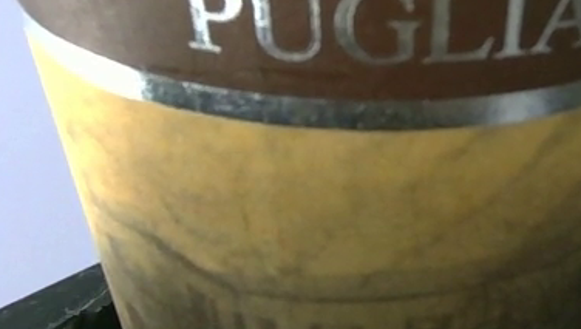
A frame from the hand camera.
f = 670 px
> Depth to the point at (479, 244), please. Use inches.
approximately 2.3 in
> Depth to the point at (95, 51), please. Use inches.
approximately 2.3 in
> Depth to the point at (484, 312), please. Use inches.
approximately 2.5 in
